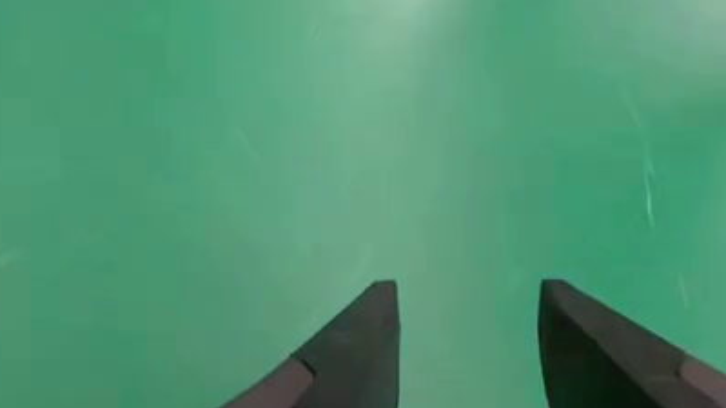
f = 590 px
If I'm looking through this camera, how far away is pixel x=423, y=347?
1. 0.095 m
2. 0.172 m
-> 2.
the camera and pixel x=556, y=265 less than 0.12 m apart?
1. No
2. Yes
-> 1.
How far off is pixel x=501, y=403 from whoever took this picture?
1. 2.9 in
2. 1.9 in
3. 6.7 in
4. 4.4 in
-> 3.
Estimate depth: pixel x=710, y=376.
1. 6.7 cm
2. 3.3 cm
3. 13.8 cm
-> 1.
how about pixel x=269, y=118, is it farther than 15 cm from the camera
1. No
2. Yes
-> 2.
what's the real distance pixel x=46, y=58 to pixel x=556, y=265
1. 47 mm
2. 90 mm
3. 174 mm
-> 3.
